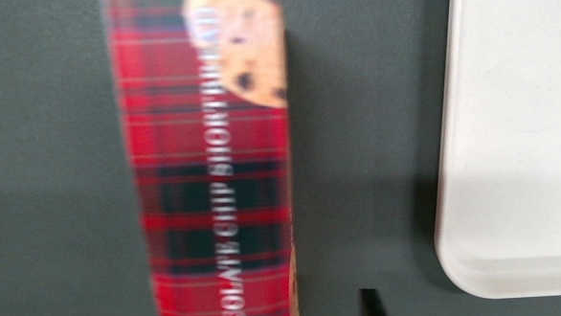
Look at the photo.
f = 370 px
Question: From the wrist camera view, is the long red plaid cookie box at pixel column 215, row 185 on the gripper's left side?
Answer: Yes.

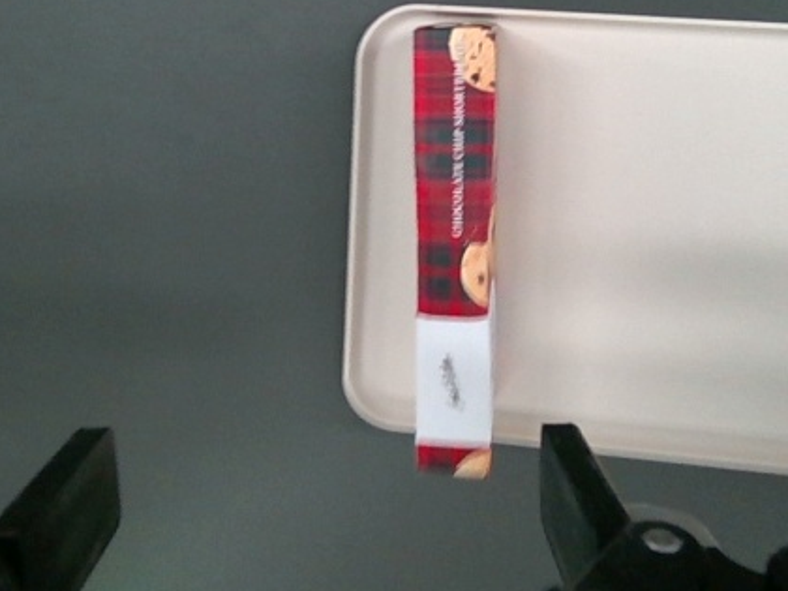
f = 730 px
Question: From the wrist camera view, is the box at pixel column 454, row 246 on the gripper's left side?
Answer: No.

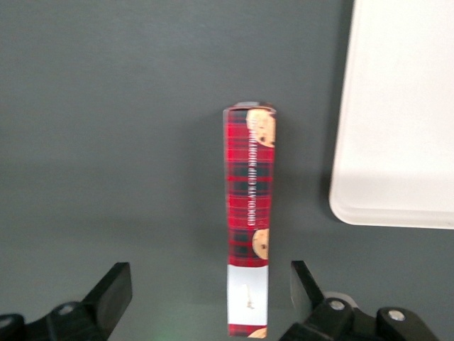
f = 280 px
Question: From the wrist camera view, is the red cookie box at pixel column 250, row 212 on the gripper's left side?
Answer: No.

